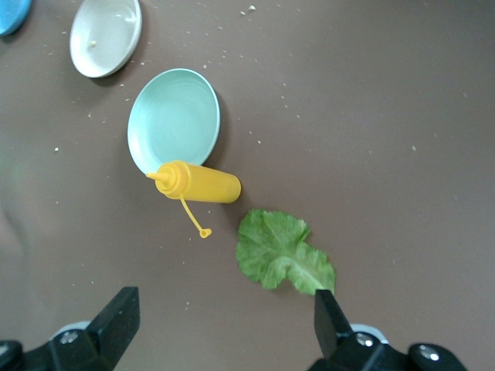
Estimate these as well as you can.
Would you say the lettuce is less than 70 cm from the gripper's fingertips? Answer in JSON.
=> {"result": true}
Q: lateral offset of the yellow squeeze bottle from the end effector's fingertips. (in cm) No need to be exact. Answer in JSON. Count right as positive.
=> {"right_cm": -7}
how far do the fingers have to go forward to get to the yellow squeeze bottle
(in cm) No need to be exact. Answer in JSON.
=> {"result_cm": 19}
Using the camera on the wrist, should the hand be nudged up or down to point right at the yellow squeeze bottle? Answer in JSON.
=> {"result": "up"}
